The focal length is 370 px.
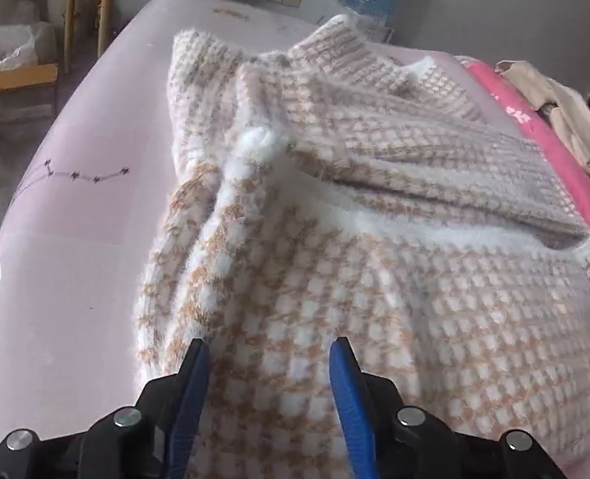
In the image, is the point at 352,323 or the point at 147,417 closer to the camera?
the point at 147,417

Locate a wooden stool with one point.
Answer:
[6, 96]

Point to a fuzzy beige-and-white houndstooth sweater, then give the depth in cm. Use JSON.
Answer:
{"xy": [388, 259], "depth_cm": 18.3}

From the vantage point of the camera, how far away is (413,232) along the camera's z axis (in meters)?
0.20

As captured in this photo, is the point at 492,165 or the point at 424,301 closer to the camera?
the point at 424,301

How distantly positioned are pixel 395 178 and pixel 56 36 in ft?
4.90

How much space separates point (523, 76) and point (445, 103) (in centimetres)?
38.7

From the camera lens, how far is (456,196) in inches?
8.89

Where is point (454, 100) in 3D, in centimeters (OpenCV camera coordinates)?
(19.9, -17.4, 40.9)

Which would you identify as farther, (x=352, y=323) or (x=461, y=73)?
(x=461, y=73)

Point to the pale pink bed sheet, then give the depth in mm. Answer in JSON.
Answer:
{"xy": [56, 259], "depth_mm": 143}

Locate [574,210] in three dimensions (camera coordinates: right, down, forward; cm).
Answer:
(32.0, -3.7, 33.4)

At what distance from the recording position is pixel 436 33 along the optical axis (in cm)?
166.4

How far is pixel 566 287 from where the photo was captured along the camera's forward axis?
0.706 ft

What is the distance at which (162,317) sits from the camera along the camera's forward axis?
5.28 inches

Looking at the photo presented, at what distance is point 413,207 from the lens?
0.727ft

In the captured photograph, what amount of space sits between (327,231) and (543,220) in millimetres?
209

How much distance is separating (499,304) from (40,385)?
0.22 m

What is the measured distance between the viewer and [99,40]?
32.08 inches

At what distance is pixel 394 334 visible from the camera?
0.526ft
